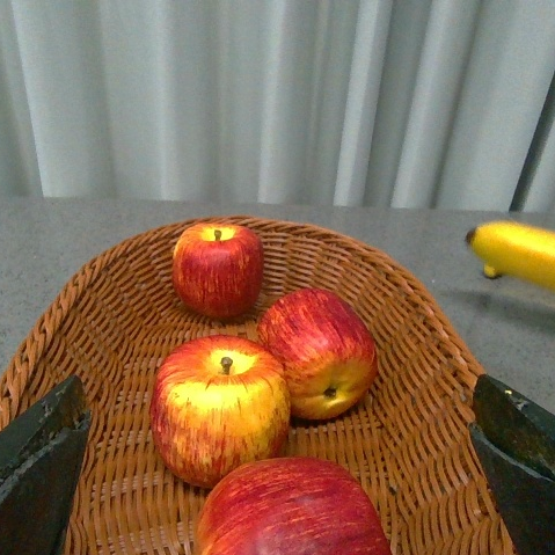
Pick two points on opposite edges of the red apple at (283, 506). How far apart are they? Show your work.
True size ≈ 6.1 cm
Opposite edges: (203, 506), (372, 506)
Size in pixels = 372 − 203 = 169 px
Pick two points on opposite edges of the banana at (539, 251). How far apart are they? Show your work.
True size ≈ 4.2 cm
Opposite edges: (530, 282), (546, 230)
Size in pixels = √((546 − 530)² + (282 − 230)²) = 54 px
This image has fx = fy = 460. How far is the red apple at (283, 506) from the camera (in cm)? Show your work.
Distance = focal length × true size / size in pixels = 460 × 6.1 / 169 = 16.6 cm
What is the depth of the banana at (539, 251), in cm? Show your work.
Distance = focal length × true size / size in pixels = 460 × 4.2 / 54 = 35.8 cm
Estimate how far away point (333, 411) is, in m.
0.267
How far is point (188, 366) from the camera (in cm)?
22.2
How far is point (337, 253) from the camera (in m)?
0.369
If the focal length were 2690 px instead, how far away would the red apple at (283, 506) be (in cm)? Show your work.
Distance = focal length × true size / size in pixels = 2690 × 6.1 / 169 = 97.1 cm
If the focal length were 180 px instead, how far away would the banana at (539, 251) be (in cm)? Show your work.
Distance = focal length × true size / size in pixels = 180 × 4.2 / 54 = 14.0 cm
